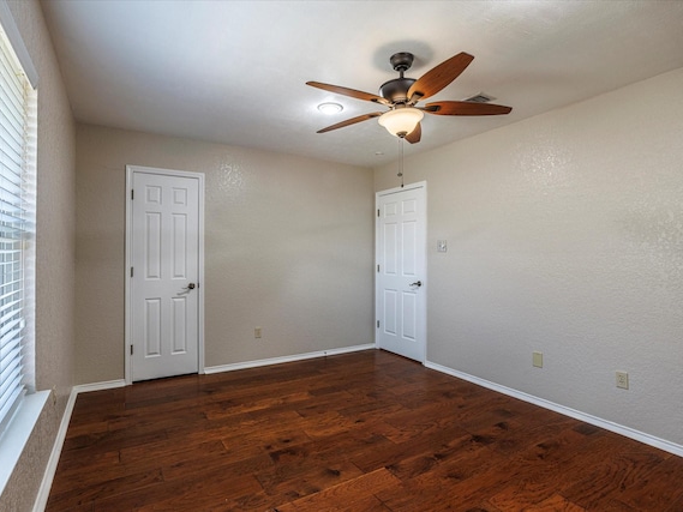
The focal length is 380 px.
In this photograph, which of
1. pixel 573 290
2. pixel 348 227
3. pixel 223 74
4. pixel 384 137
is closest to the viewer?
pixel 223 74

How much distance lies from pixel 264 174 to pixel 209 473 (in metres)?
3.12

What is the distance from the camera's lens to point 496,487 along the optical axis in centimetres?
210

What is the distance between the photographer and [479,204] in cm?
377

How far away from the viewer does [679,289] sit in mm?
2462

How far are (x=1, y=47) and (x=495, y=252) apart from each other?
360cm

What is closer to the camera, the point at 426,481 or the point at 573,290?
the point at 426,481

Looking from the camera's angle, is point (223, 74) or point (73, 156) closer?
point (223, 74)

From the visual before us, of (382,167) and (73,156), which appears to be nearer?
(73,156)

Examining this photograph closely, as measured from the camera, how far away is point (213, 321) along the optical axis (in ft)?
13.4

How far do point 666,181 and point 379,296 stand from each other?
3.23 meters

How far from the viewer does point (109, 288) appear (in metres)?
3.61

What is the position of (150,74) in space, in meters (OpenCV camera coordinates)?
(-1.29, -1.22, 2.54)

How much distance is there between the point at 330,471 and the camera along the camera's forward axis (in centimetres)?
224

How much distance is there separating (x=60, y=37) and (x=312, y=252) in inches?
123

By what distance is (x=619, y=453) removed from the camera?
2.46m

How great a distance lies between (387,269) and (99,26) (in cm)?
378

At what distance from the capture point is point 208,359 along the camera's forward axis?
13.4 ft

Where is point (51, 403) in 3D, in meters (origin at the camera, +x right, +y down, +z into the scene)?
(-1.63, 0.83, 2.11)

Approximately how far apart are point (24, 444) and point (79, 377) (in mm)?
2342

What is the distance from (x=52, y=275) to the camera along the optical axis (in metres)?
2.26

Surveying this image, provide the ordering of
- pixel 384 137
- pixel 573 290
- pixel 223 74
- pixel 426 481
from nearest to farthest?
pixel 426 481 → pixel 223 74 → pixel 573 290 → pixel 384 137

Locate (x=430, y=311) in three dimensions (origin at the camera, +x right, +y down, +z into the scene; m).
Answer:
(1.01, 0.63, 4.32)
